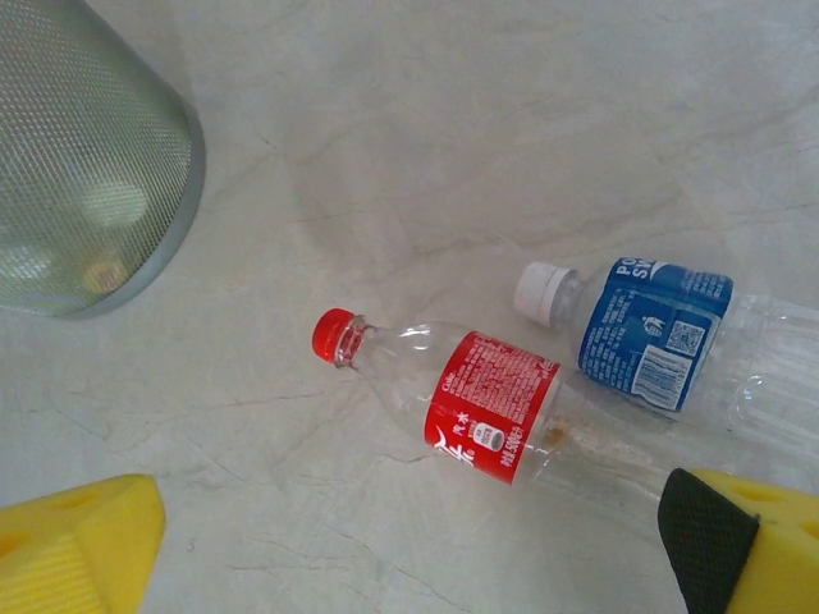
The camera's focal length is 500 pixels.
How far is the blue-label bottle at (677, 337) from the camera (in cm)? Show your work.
Real span ≈ 6.2 cm
Endpoints: (657, 410), (696, 271)
Span in the image = √((696 - 657)² + (410 - 271)²) = 144 px
Depth = focal length × real span / span in the image = 500 × 6.2 / 144 = 21.5 cm
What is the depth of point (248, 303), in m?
0.346
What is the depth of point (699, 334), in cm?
19.8
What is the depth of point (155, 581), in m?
0.319
